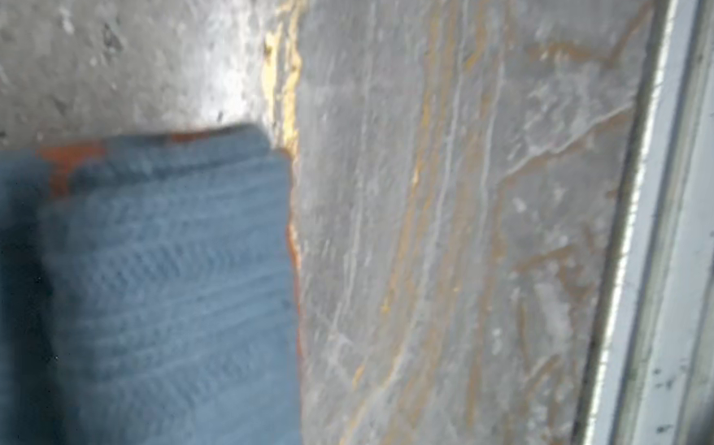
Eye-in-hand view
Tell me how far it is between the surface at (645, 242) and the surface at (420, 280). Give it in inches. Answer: 2.7
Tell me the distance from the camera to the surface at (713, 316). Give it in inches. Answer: 6.8
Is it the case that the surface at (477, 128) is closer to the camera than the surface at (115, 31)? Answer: No
